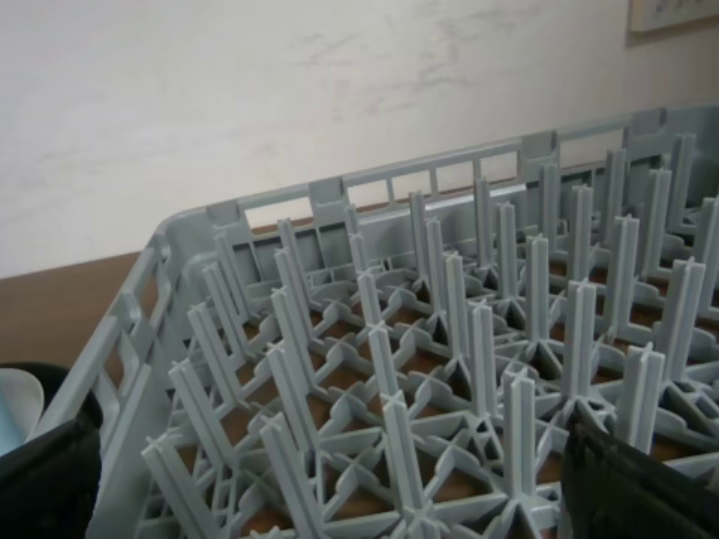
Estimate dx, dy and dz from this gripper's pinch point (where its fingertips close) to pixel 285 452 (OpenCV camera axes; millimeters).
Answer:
(-27, 47, 120)

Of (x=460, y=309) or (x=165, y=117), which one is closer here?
(x=460, y=309)

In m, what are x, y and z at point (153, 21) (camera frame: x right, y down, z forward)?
(-0.222, -0.267, 0.506)

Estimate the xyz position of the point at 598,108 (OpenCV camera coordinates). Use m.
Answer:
(0.276, -0.187, 0.578)

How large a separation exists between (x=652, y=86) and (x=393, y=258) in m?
0.38

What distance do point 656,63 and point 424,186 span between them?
0.29 meters

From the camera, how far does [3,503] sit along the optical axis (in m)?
0.07

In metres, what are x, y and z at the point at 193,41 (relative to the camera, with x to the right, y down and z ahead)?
(-0.181, -0.250, 0.517)

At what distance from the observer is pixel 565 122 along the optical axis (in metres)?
0.58

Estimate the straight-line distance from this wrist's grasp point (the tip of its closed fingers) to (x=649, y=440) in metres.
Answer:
0.21

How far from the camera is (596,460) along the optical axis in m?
0.09

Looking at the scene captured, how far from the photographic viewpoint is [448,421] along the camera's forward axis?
0.28 meters

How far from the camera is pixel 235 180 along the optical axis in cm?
59.4

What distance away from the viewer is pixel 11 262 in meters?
0.63

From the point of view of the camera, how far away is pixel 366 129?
57.4cm

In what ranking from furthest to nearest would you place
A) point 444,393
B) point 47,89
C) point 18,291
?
point 18,291 > point 47,89 > point 444,393

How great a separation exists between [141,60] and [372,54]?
25.7 centimetres

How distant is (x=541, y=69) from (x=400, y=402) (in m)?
0.48

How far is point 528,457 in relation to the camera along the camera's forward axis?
0.747 ft

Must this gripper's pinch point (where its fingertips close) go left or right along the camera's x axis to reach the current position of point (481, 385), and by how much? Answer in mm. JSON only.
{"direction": "right", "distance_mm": 74}

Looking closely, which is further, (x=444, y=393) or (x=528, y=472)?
(x=444, y=393)

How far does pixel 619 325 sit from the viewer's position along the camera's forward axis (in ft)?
1.09

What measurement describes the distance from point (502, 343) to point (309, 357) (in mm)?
141

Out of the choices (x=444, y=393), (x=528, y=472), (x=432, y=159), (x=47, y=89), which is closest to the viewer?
(x=528, y=472)

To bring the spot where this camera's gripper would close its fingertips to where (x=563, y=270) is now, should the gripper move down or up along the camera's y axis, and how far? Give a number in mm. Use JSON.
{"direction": "up", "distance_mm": 34}

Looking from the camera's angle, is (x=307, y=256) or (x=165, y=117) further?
(x=165, y=117)

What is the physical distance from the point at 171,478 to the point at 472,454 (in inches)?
6.19
